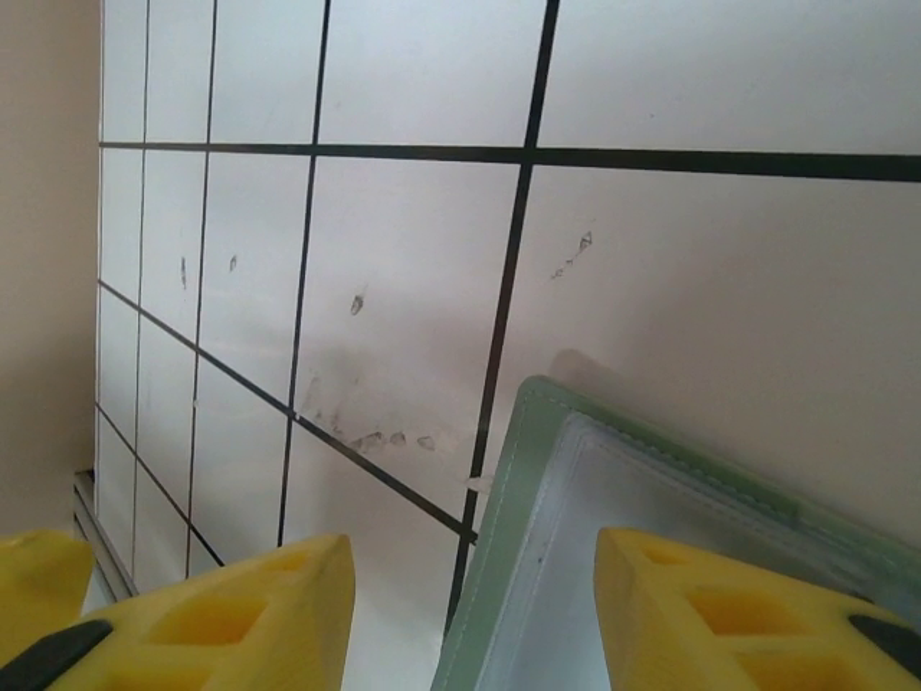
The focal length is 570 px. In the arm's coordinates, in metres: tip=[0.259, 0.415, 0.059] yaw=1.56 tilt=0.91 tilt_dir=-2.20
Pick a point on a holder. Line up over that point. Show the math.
Holder: pixel (540, 562)
Spot straight below the gripper: (603, 514)
Offset right in the image: about -0.019 m
Offset up in the image: about -0.015 m
Image right, in the arm's axes = (cos(yaw), sin(yaw)) = (cos(1.56), sin(1.56)) = (0.011, 1.000)
Image up, in the arm's axes = (-sin(yaw), cos(yaw)) = (-1.000, 0.011)
Move = offset right * image right + offset up * image up = -0.019 * (0.011, 1.000) + (-0.015) * (-1.000, 0.011) = (0.015, -0.019) m
Target = tip + move = (0.259, 0.415) + (0.015, -0.019) = (0.274, 0.396) m
Length of the move = sqrt(0.015^2 + (-0.019)^2) = 0.024 m
Lined up before moving (within 0.02 m)? 0.024 >= 0.02, so no
